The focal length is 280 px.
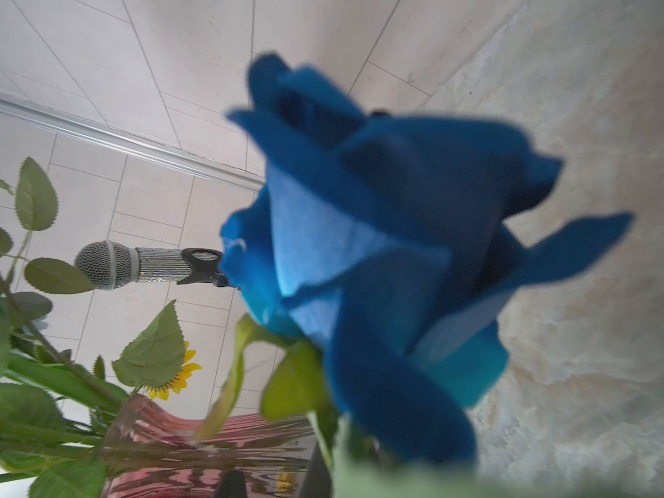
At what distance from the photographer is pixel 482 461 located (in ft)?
0.50

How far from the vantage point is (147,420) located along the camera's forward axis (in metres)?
0.23

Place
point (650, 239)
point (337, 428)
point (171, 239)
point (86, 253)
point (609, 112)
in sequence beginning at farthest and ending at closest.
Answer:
1. point (171, 239)
2. point (86, 253)
3. point (609, 112)
4. point (650, 239)
5. point (337, 428)

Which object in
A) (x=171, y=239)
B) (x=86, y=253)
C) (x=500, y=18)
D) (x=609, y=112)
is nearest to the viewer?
(x=609, y=112)

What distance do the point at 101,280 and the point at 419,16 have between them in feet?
1.28

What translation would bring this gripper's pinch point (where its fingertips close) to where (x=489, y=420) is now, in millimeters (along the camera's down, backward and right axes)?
(39, -62, 87)

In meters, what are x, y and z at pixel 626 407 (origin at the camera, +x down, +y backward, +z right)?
(0.058, -0.102, 0.115)

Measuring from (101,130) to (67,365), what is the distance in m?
0.52

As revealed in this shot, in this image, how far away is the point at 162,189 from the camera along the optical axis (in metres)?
0.63

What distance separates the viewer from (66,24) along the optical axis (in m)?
0.35

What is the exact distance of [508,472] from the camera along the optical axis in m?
0.14

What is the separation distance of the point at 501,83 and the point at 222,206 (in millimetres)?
587

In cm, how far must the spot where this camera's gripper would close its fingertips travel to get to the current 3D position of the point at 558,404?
10.8

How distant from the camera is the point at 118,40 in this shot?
0.36m

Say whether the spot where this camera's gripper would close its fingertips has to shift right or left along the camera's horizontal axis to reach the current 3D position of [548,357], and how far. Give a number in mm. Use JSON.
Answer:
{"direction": "right", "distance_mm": 104}

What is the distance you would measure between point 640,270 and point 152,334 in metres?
0.40

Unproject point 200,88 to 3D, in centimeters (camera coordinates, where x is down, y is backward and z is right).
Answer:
(-20.9, -41.0, -18.3)

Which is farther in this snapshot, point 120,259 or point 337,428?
point 120,259

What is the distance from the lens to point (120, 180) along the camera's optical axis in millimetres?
607

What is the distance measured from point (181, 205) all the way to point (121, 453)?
51.8cm

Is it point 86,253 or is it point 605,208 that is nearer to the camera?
point 605,208

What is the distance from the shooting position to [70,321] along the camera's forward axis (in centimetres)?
56.5

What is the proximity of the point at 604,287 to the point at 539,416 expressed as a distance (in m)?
0.07

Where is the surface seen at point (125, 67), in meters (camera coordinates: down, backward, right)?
(-0.229, -0.400, -0.278)

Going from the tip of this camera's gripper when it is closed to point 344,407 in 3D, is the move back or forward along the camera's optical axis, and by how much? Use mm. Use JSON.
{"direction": "back", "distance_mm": 32}

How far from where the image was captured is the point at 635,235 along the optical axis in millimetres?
111
